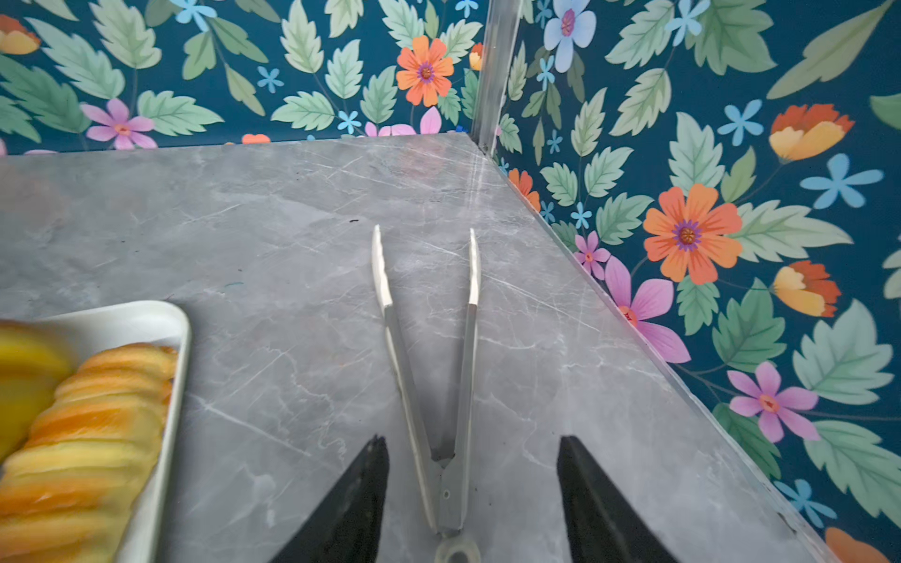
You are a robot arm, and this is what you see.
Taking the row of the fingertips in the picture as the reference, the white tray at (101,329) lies above it.
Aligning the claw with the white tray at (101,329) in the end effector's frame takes 9.9 in left and 1.7 in down.
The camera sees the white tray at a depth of 8.5 in.
